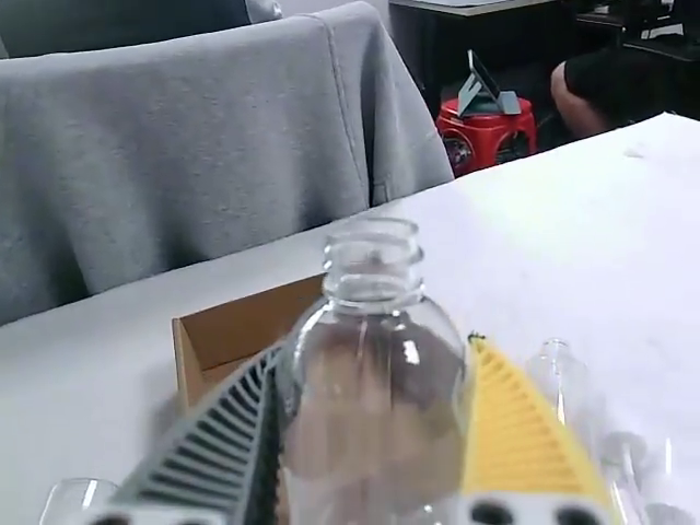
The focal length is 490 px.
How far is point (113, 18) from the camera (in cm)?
59.1
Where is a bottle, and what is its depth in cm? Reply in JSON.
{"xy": [373, 369], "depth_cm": 9.7}
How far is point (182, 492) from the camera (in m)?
0.079
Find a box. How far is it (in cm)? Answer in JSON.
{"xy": [217, 338], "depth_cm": 33.5}
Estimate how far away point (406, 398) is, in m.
0.098
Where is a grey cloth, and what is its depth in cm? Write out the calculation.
Location: (156, 158)
Endpoints: (162, 42), (227, 252)
Apparent size = √((227 - 162)² + (252 - 42)²) = 220 px
True size ≈ 18.5 cm
Depth = focal length · true size / apparent size = 490 · 18.5 / 220 = 41.2 cm
